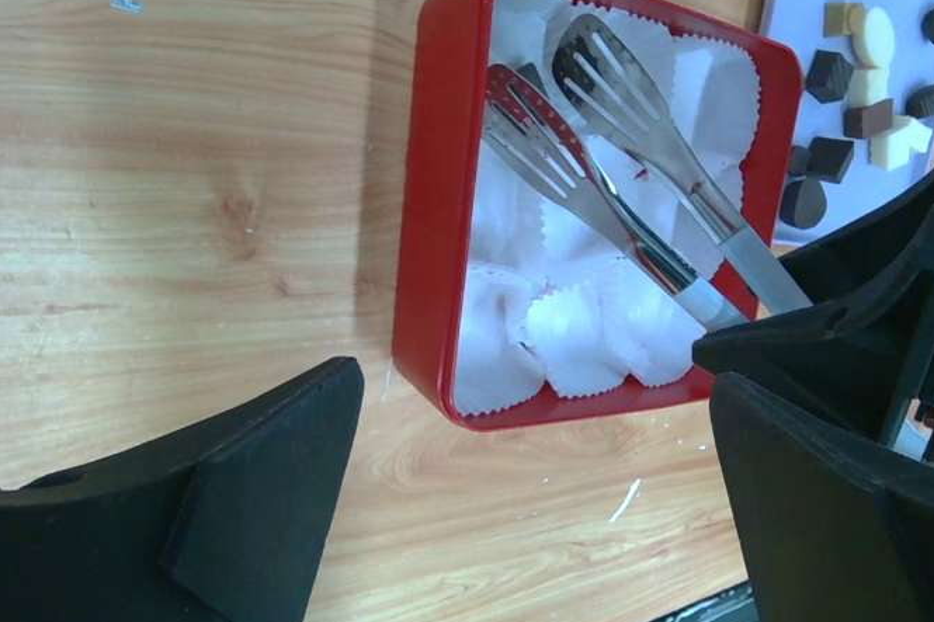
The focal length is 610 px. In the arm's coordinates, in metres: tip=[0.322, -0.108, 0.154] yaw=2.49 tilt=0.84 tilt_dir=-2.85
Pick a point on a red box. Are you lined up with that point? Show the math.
Red box: pixel (457, 10)
Spot straight below the gripper: (359, 280)
Error right in the image ≈ 0.027 m
Error up in the image ≈ 0.105 m
Image right, in the arm's axes = (cos(yaw), sin(yaw)) = (cos(2.49), sin(2.49)) = (-0.795, 0.606)
Image up, in the arm's axes = (-sin(yaw), cos(yaw)) = (-0.606, -0.795)
Move = error right × image right + error up × image up = 0.027 × (-0.795, 0.606) + 0.105 × (-0.606, -0.795) = (-0.085, -0.067) m
Target = tip + move = (0.322, -0.108) + (-0.085, -0.067) = (0.237, -0.175) m
Distance to move = √((-0.085)² + (-0.067)²) = 0.108 m
Lined up (within 0.02 m)? 0.108 ≥ 0.02, so no
